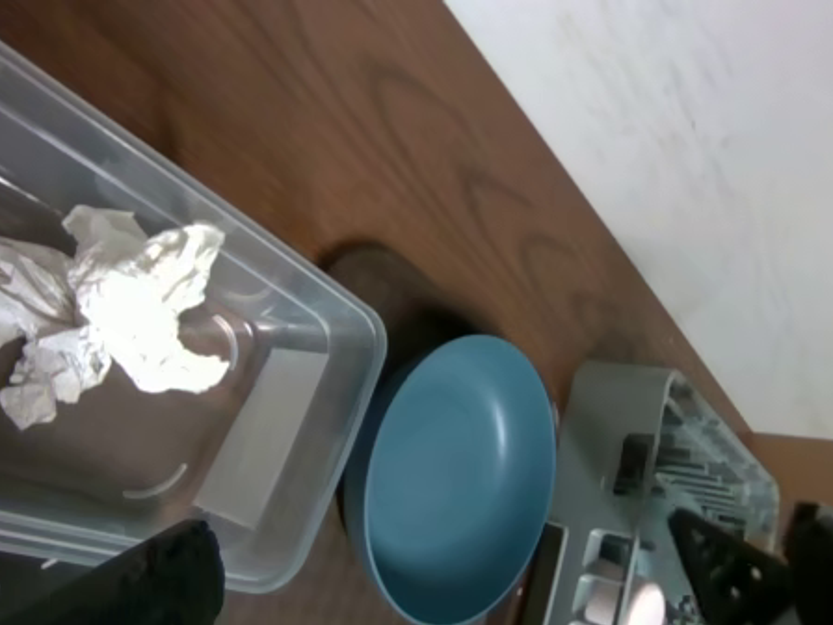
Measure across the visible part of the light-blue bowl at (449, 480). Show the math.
Physical size ~ 19.8 cm
Edges: (404, 615), (501, 340)
Size in pixels = sqrt((501 - 404)**2 + (615 - 340)**2) = 292 px
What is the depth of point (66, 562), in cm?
27.2
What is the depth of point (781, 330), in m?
0.779
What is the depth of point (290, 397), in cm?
30.9
